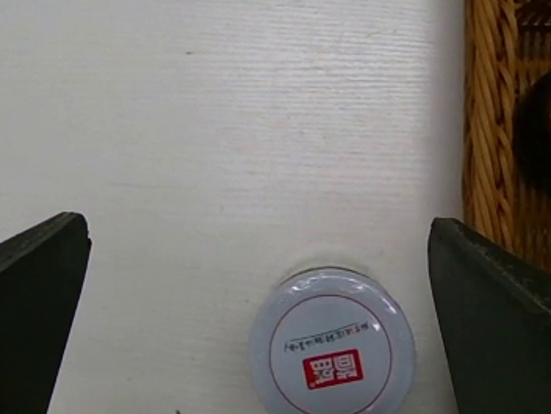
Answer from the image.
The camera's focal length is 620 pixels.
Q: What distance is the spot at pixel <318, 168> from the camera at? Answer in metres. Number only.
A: 0.323
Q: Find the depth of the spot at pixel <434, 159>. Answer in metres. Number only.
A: 0.318
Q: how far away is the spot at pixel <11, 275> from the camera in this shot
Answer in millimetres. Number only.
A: 112
